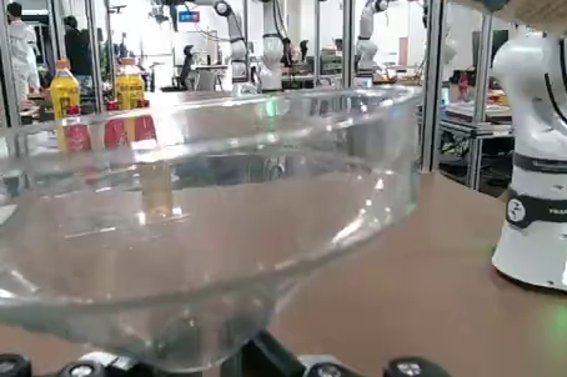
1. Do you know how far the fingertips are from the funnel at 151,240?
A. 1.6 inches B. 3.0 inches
B
